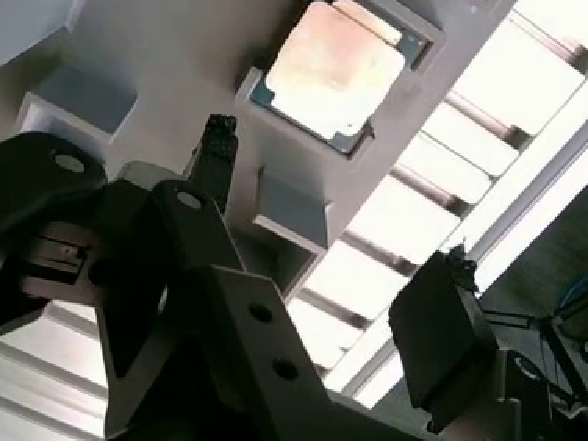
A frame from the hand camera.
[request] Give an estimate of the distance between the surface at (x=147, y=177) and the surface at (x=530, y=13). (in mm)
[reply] Somewhere around 194 mm.
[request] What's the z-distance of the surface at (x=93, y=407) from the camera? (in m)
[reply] About 0.355 m.
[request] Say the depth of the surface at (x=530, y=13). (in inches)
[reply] Looks like 9.9 in.
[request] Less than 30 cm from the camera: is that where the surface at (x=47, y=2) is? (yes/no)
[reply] yes
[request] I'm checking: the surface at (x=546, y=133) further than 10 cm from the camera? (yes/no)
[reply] yes
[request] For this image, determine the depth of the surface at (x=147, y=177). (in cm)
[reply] Its depth is about 12.0 cm.
